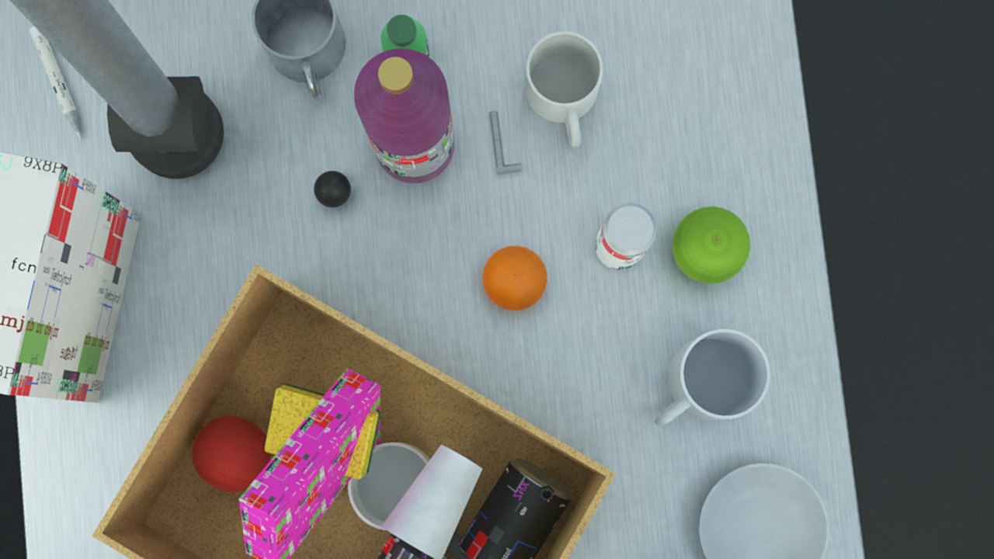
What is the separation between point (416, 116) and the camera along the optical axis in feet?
4.453

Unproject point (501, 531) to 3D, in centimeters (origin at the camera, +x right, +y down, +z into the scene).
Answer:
(0.4, 25.3, 148.8)

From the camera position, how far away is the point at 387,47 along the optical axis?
5.041 ft

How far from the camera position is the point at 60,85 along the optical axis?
1609mm

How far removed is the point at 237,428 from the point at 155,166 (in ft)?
0.974

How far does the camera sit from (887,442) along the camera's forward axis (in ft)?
7.929

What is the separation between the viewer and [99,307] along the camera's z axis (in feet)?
4.975

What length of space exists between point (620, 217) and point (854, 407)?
1.091 meters

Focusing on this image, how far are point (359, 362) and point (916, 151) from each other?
4.130 ft

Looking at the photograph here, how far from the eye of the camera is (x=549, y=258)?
1602 millimetres

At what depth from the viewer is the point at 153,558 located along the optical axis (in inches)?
56.07

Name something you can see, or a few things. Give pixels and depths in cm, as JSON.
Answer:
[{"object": "ball", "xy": [332, 189], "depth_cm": 157.0}, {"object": "can", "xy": [516, 515], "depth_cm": 148.6}]

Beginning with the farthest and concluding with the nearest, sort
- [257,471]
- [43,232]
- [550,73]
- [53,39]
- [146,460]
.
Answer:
1. [550,73]
2. [257,471]
3. [146,460]
4. [43,232]
5. [53,39]

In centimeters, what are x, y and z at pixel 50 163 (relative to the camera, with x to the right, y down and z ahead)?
(-39.6, -10.3, 131.3)

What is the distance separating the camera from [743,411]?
4.901 feet

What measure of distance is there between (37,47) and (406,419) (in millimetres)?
570

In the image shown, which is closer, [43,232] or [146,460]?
[43,232]

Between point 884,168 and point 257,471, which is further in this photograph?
point 884,168
